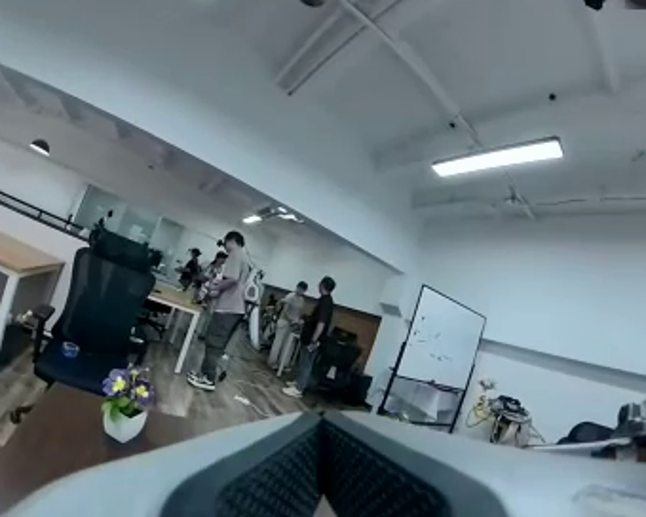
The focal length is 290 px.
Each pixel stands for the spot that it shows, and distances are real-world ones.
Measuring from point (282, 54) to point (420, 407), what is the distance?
4.08 meters

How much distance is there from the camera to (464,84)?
229.8 centimetres

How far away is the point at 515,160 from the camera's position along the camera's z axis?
2092mm

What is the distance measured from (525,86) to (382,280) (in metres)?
3.32

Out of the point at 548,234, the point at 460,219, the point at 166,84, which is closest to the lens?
the point at 166,84

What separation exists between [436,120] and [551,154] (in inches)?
51.25

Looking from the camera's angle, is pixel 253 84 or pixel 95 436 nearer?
pixel 95 436

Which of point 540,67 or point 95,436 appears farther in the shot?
point 540,67

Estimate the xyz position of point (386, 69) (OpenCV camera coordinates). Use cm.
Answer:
(61.2, -181.9, 247.2)

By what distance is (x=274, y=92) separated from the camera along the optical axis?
3.03m

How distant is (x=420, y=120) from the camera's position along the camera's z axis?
9.566 ft

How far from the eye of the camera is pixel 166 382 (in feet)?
7.51

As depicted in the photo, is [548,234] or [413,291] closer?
[548,234]

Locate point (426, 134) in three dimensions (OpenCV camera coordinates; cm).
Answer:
(117.6, -142.4, 305.8)

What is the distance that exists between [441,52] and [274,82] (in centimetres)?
183.3

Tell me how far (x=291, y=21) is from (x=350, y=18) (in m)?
0.65

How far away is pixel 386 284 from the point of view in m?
4.36

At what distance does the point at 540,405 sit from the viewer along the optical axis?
2317 mm

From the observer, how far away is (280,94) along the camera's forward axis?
3.06 m

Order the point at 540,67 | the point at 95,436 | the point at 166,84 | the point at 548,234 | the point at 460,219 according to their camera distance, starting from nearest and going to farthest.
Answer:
the point at 95,436
the point at 540,67
the point at 166,84
the point at 548,234
the point at 460,219

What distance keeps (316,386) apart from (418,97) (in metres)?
3.61

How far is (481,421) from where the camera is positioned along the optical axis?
2175 millimetres

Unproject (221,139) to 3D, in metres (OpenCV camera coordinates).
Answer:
(-1.026, -1.220, 2.729)
